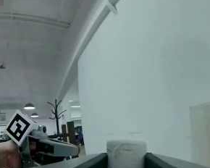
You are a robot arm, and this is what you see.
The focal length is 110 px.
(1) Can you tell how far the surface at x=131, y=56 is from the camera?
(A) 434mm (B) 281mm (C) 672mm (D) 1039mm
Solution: (C)
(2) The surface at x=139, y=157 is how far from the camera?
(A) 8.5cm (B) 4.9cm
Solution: (A)
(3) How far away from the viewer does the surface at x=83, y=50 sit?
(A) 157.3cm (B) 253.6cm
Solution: (A)
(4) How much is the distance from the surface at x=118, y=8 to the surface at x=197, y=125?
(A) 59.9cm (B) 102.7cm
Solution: (B)
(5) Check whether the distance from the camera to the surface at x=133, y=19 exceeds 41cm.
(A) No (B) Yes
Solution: (B)
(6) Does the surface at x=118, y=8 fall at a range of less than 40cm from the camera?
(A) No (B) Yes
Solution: (A)
